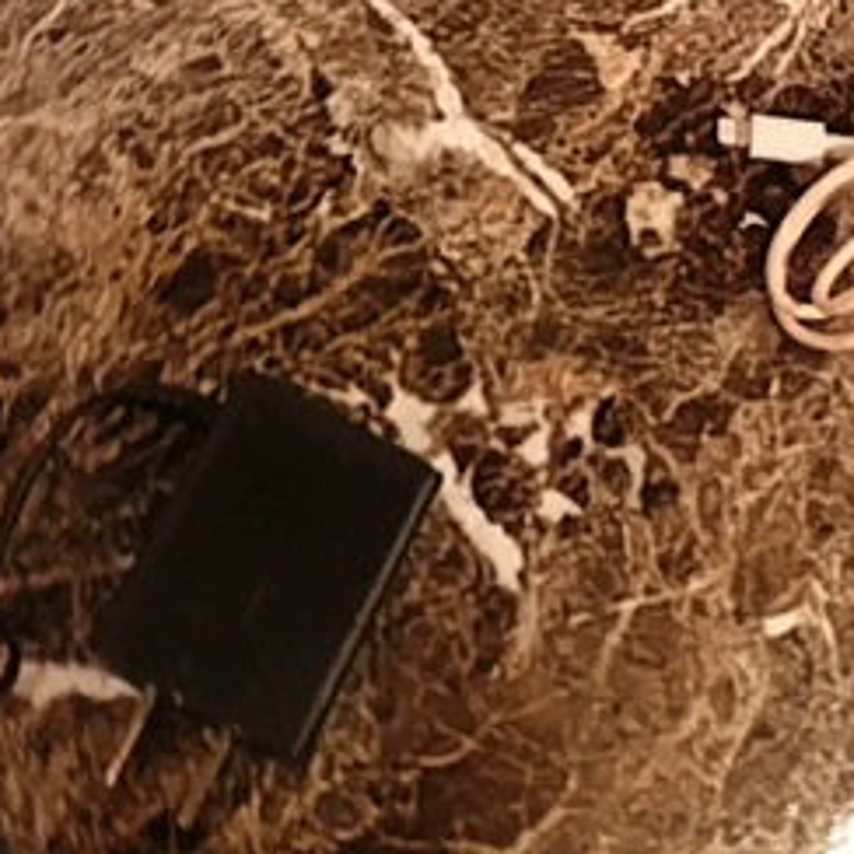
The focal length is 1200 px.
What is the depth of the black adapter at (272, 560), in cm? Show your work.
Real size ~ 4.8 cm
Edges: (190, 713), (349, 421)
Apparent size = sqrt((349 - 190)**2 + (713 - 421)**2) = 332 px
Depth = focal length * real size / apparent size = 1200 * 4.8 / 332 = 17.3 cm
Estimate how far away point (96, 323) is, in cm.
20.1
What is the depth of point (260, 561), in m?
0.167
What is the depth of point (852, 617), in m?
0.210
